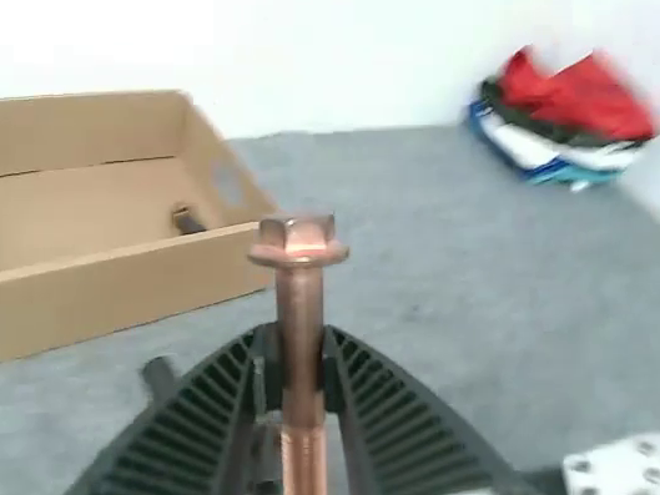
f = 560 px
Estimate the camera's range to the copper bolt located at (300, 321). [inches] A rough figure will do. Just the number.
5
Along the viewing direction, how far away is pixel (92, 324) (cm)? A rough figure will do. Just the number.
35
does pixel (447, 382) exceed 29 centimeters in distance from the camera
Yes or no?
Yes.
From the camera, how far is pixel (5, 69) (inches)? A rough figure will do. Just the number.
18
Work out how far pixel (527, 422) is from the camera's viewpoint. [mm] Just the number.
396
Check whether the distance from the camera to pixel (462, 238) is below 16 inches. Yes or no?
No.
